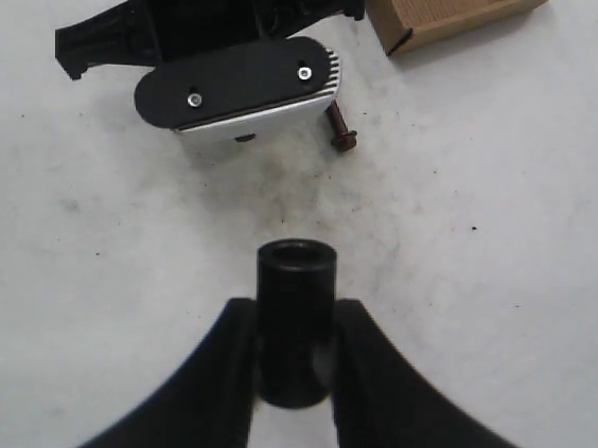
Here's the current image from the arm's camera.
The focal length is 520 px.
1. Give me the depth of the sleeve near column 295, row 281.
0.105 m
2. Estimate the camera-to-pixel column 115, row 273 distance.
0.328 m
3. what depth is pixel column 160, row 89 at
0.187 m
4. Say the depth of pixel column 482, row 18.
0.387 m
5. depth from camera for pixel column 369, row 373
0.087 m
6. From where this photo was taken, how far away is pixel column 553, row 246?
0.400 m
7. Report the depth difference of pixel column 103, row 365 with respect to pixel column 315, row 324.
0.210 m
